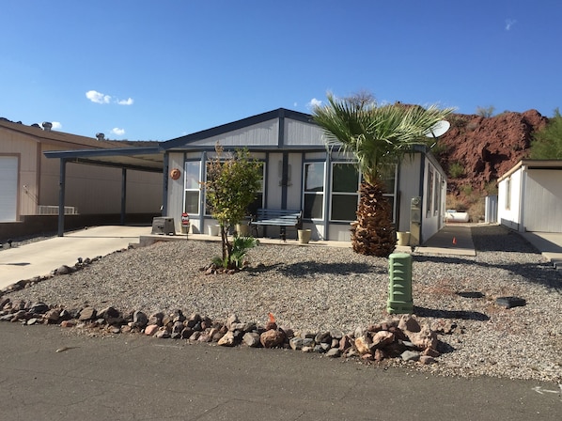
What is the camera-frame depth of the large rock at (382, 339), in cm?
545.7
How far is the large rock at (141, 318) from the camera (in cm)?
682.8
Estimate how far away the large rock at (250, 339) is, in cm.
592.6
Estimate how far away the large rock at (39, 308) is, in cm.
762.5
